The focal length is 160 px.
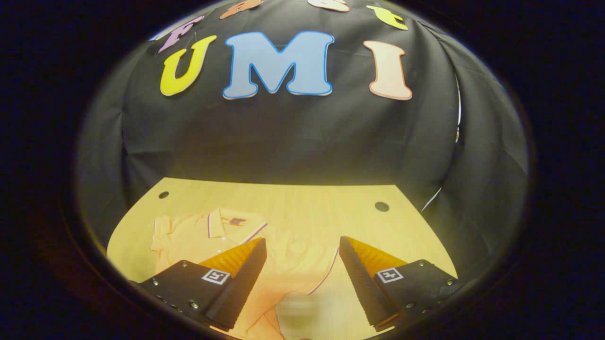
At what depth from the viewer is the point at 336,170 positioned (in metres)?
0.561

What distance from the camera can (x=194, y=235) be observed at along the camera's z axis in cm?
29.3

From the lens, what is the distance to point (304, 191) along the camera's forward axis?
0.535 meters

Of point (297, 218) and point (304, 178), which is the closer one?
point (297, 218)

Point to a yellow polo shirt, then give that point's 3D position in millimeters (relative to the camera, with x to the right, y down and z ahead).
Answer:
(203,236), at (-258, 183, 300)

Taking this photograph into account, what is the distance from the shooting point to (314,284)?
21.5 cm

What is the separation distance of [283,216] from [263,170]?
234 mm

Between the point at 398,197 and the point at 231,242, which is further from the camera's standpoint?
the point at 398,197

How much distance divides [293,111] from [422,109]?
486 mm

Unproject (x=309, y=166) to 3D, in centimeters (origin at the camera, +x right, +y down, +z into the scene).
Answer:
(2.5, -3.1, 55.3)

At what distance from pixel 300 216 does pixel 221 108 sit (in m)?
0.477

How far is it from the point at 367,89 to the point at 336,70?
0.421ft

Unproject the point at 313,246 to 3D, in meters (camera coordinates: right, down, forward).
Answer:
(0.023, 0.188, 0.310)

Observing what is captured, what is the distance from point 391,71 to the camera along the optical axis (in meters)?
0.350

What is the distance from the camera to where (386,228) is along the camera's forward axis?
346 mm

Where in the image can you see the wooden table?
[302,203]

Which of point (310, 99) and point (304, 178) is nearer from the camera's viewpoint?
point (310, 99)

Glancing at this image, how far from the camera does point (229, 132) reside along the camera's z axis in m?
0.475

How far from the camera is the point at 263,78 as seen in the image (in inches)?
15.17
